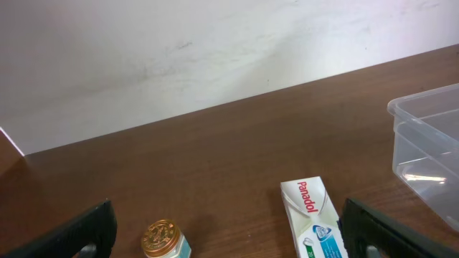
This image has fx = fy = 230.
In this picture, the white Panadol box located at <311, 212> is left of the gripper or right? -> right
how about the white Panadol box located at <311, 212>, up or down from the gripper's centerline in the gripper cam? -> down
The small gold-lidded jar located at <165, 244>, left or right of the fingertips, and how much (cm)? Leave out the unit. Use signs: + is right. -> -6.4
Distance the end effector must still advance to draw level with the white Panadol box located at <311, 212> (cm)? Leave out the unit. -> 11.5
how much distance between gripper fingers and the container located at <424, 111>
Answer in cm. Leave out the unit. -> 30.2
